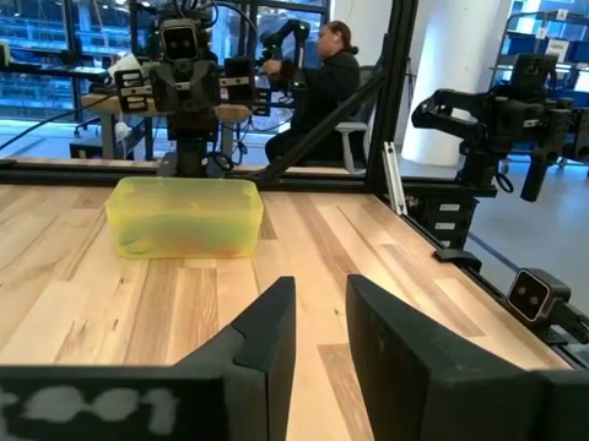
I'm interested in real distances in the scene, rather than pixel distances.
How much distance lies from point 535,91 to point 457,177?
0.22m

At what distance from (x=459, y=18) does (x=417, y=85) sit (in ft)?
2.32

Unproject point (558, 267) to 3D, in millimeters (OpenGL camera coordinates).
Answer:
(1656, -297, -2492)

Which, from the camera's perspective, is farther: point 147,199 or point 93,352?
point 147,199

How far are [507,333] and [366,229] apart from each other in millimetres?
273

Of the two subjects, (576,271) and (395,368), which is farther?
(576,271)

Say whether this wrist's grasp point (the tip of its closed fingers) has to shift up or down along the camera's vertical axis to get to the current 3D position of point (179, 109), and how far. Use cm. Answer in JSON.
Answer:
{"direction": "up", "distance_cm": 16.7}

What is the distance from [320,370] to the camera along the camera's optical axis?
13.23 inches

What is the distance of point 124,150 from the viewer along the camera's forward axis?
7.312 ft

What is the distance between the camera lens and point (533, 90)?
0.77m

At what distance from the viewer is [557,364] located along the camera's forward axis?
37.0 cm

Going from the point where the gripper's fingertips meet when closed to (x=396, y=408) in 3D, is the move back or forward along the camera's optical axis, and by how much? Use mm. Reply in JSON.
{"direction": "back", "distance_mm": 39}

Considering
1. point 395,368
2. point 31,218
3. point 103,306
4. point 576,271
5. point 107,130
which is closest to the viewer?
point 395,368

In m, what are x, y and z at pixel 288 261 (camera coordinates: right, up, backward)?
(-0.007, -0.053, -0.515)

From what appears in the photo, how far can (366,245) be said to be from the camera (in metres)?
0.58

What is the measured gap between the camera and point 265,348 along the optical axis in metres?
0.07

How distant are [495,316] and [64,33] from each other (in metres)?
4.61

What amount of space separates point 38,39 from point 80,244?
4332 mm

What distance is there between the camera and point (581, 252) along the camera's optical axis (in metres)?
2.73

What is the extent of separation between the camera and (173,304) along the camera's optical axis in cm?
40.1

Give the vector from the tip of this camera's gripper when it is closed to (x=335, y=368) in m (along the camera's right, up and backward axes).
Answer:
(0.027, -0.107, -0.231)

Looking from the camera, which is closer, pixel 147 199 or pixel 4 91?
pixel 147 199

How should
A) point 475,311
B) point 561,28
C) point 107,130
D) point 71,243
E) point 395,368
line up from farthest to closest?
point 561,28 > point 107,130 > point 71,243 > point 475,311 > point 395,368

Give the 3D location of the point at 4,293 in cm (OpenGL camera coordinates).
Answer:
(-29.1, -7.3, -39.0)

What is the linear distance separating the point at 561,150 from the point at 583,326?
1.673 ft

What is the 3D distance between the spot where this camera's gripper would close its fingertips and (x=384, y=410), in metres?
0.04

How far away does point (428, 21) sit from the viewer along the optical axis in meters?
3.99
